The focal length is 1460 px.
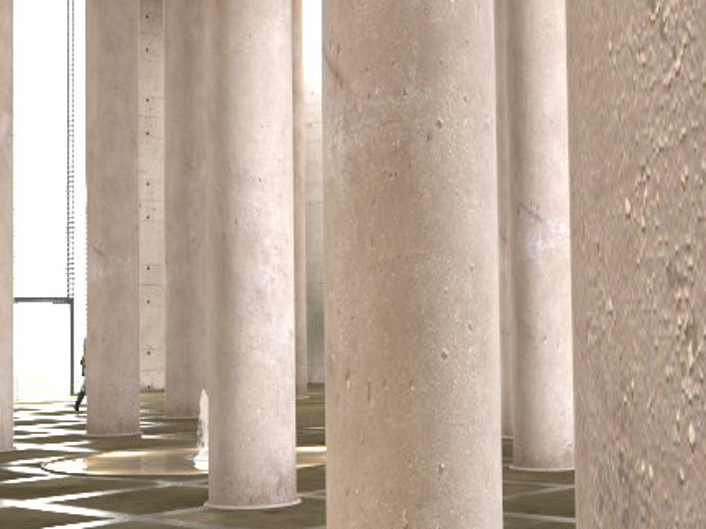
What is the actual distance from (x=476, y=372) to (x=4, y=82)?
15.3 metres

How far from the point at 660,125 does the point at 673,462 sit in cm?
34

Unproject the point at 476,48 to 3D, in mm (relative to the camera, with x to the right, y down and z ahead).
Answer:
(553, -965, 6471)

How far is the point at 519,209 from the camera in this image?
16.0 meters

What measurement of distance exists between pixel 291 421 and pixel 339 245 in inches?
287

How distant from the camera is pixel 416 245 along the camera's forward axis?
20.7 ft

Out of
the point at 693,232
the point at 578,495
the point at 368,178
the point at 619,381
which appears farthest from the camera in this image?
the point at 368,178

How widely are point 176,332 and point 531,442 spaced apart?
11636mm

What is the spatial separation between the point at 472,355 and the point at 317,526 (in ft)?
19.6

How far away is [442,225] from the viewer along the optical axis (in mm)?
6330

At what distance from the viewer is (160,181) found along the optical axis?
37.5 m

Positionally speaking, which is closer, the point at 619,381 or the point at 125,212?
the point at 619,381

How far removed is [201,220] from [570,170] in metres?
24.9

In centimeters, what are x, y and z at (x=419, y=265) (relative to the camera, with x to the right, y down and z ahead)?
(29, 0, 631)

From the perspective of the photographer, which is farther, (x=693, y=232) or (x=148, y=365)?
(x=148, y=365)

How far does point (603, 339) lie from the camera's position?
5.15ft

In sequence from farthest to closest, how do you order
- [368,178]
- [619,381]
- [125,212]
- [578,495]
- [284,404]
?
[125,212]
[284,404]
[368,178]
[578,495]
[619,381]

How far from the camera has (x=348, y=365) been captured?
641 centimetres

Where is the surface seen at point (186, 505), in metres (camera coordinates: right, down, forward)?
(-1.51, 2.21, 13.72)

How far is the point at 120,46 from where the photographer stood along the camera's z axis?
22.8 meters

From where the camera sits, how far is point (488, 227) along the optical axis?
21.3 feet

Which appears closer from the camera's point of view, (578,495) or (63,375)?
(578,495)

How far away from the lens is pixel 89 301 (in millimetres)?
22714
